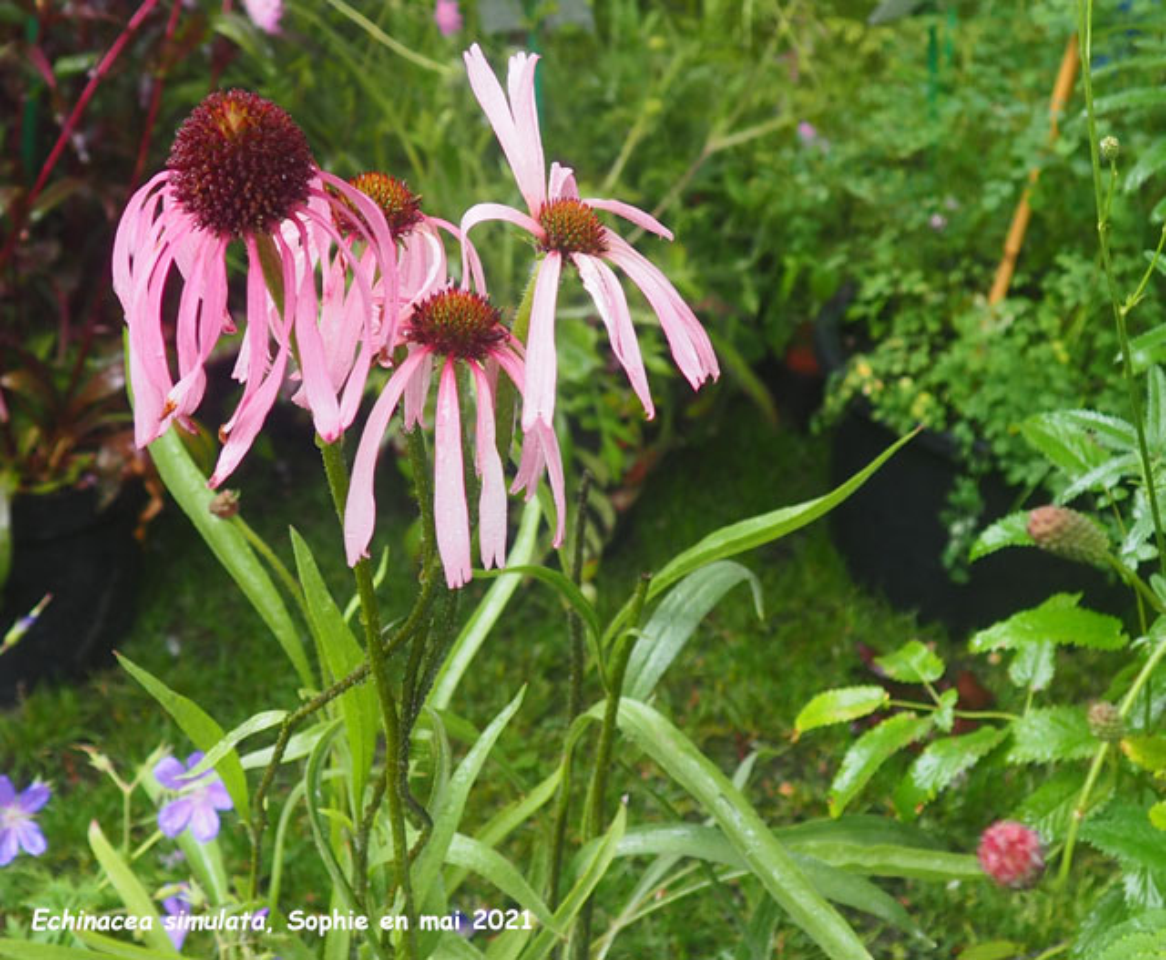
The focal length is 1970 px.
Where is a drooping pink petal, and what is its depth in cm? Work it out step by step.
Position in the image: (450, 483)
Edges: (447, 357), (454, 589)
Size in the image = sqrt((454 - 447)^2 + (589 - 357)^2) = 232 px
Real size: about 5.2 cm
Distance = focal length * real size / size in the image = 1970 * 5.2 / 232 = 44.2 cm
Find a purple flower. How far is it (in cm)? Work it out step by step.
Position in the image: (192, 798)
Edges: (172, 756), (206, 842)
Size in the image = sqrt((206 - 172)^2 + (842 - 756)^2) = 92 px
Real size: about 3.0 cm
Distance = focal length * real size / size in the image = 1970 * 3.0 / 92 = 64.2 cm
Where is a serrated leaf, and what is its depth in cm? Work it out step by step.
Position in the image: (1053, 627)
Edges: (971, 638), (1121, 623)
Size in the image = sqrt((1121 - 971)^2 + (638 - 623)^2) = 151 px
Real size: about 4.8 cm
Distance = focal length * real size / size in the image = 1970 * 4.8 / 151 = 62.6 cm
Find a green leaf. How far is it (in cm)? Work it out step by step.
Position in the image: (341, 665)
Edges: (294, 527), (359, 804)
Size in the image = sqrt((359 - 294)^2 + (804 - 527)^2) = 285 px
Real size: about 7.7 cm
Distance = focal length * real size / size in the image = 1970 * 7.7 / 285 = 53.2 cm
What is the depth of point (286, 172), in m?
0.438
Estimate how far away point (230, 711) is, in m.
0.921
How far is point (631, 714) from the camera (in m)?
0.568
